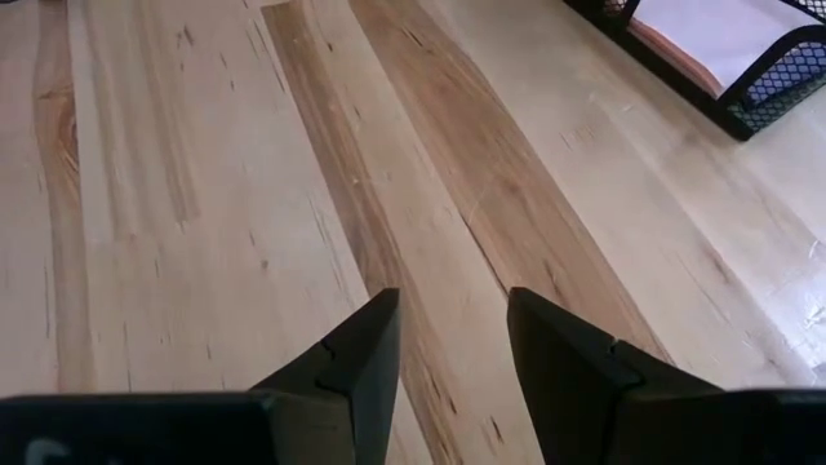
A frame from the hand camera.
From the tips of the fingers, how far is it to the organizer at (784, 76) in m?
0.211 m
